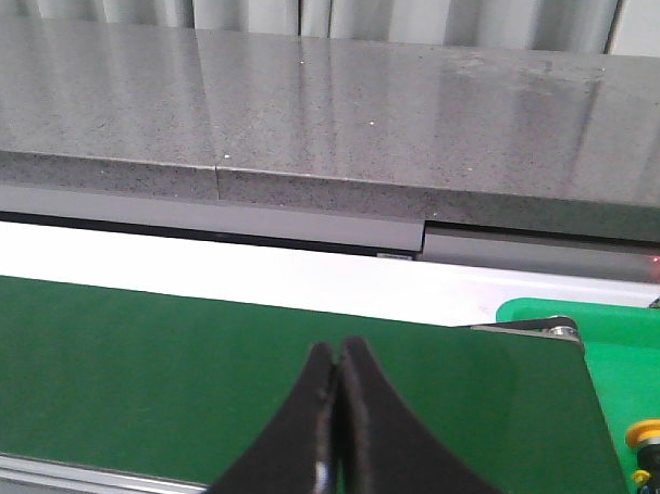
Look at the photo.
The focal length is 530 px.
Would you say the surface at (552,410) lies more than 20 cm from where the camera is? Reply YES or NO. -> YES
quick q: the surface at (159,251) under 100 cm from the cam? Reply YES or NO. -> YES
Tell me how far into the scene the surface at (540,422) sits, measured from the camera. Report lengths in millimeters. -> 327 mm
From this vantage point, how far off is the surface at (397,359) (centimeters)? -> 36.6 cm
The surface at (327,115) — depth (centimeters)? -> 68.4 cm
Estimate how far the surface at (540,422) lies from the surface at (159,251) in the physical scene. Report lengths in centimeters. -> 41.6 cm
